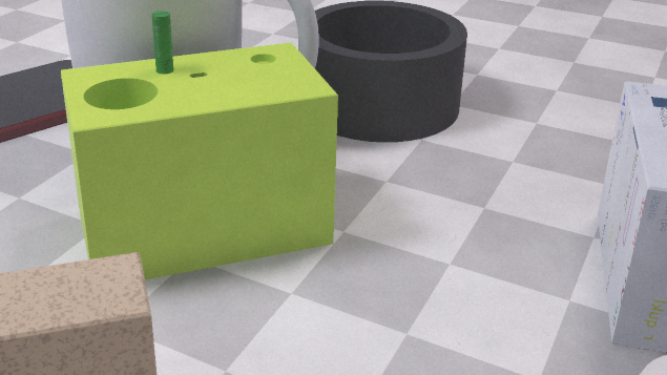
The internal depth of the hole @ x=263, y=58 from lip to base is 0.4 centimeters.
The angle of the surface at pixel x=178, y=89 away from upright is 90°.
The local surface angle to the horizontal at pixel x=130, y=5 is 89°.
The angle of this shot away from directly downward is 58°.
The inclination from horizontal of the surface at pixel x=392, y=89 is 90°.
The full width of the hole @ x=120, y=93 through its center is 3.0 centimeters.
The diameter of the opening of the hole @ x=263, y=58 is 1.1 centimeters.
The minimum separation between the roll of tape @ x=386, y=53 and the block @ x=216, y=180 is 5.2 centimeters.
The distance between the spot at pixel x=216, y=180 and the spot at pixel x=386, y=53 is 21.5 centimeters.
